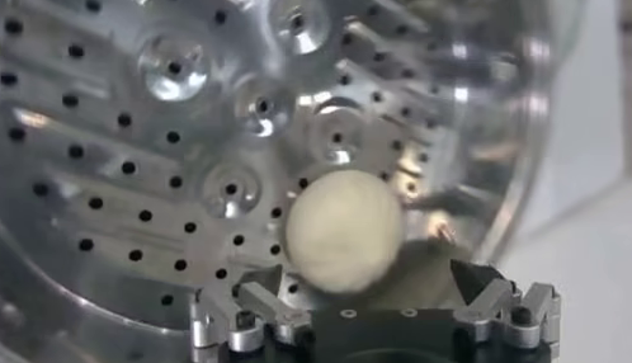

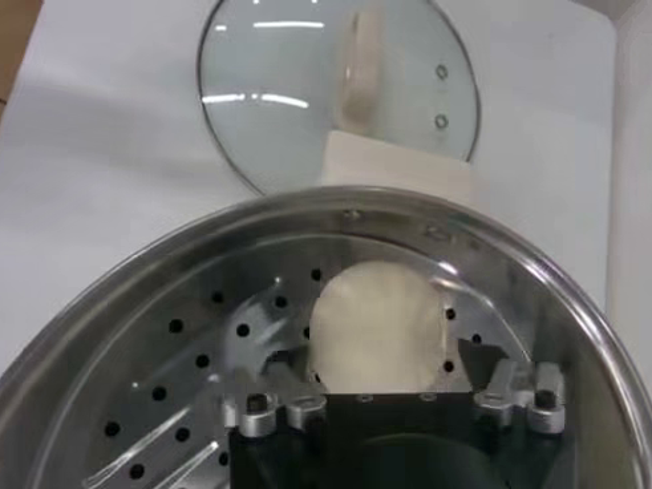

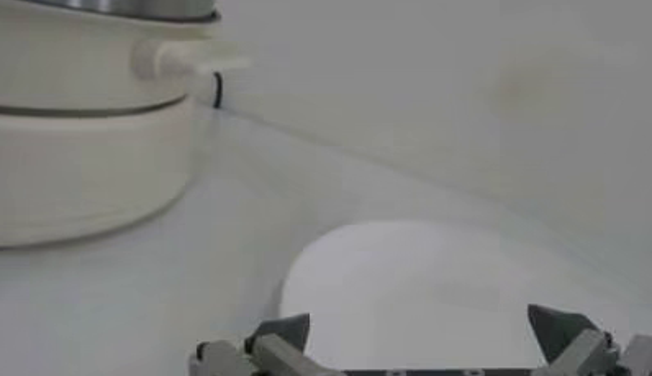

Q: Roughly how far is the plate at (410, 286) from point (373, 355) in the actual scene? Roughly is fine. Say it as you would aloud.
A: Ten centimetres
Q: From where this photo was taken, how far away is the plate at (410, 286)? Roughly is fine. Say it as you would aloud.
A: Forty-one centimetres
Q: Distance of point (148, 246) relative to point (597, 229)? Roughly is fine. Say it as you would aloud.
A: Fifty-three centimetres
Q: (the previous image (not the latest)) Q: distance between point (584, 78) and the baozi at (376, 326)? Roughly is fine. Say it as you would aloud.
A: Forty-six centimetres
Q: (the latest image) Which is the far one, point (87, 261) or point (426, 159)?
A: Point (426, 159)
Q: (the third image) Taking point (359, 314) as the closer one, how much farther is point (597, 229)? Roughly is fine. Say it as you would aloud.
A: Twenty-nine centimetres
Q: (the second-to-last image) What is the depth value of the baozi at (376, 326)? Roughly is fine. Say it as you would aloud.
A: Twenty-three centimetres
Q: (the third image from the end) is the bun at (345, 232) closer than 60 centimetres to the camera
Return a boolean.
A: True
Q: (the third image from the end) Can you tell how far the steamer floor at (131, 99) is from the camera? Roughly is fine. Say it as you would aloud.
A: Twenty-two centimetres
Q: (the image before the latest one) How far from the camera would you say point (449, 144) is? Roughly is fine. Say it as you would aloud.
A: Forty-four centimetres
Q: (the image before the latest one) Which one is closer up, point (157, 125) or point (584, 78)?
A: Point (157, 125)
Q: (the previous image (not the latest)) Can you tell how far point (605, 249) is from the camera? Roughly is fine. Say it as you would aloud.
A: Forty-six centimetres
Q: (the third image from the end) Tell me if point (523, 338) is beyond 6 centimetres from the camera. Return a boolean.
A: True
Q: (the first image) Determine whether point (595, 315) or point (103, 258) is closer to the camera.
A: Point (103, 258)
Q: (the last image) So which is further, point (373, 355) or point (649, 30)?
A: Point (649, 30)
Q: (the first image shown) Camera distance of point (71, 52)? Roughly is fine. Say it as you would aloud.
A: Twenty-one centimetres
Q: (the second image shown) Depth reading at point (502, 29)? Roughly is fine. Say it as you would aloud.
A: Forty-nine centimetres
